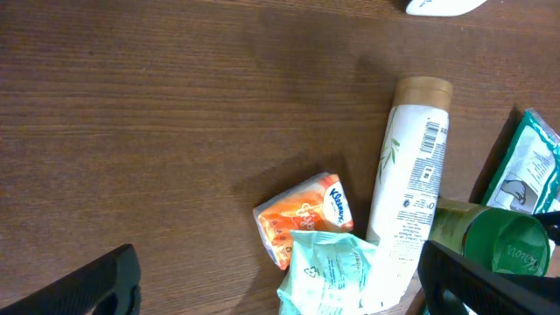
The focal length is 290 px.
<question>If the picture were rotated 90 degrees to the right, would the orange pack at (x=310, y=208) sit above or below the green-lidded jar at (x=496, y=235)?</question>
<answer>above</answer>
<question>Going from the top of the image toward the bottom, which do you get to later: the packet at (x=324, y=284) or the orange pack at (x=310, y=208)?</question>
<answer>the packet</answer>
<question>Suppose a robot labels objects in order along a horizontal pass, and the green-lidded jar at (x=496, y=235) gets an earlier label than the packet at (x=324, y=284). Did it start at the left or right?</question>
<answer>right</answer>
